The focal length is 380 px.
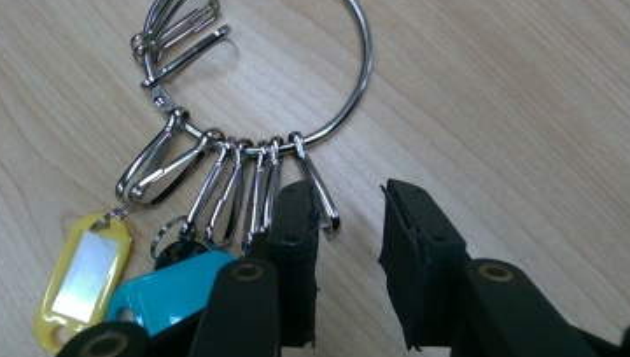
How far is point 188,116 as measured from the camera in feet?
0.462

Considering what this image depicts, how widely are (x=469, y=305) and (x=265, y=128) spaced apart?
0.097 meters

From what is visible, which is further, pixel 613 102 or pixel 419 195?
pixel 613 102

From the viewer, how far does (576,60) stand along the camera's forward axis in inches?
5.83

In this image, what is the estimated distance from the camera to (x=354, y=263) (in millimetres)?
131

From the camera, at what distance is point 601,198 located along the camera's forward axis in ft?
0.448

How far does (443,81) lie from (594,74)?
0.059 meters

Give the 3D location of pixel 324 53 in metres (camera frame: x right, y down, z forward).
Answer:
(0.004, -0.048, 0.148)

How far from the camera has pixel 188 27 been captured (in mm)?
149

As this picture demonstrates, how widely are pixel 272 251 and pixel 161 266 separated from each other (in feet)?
0.224

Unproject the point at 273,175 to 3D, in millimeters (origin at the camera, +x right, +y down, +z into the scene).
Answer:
(-15, -1, 136)

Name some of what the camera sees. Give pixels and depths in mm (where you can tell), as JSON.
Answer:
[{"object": "yellow tag", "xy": [83, 280], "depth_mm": 124}, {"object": "big silver key ring", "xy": [345, 83]}, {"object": "blue tag", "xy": [168, 293], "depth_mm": 119}]

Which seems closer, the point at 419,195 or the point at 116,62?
the point at 419,195

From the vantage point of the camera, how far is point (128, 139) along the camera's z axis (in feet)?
0.455

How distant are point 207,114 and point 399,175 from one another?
2.93 inches

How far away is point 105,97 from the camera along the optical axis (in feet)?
0.467

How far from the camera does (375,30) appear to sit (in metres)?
0.150
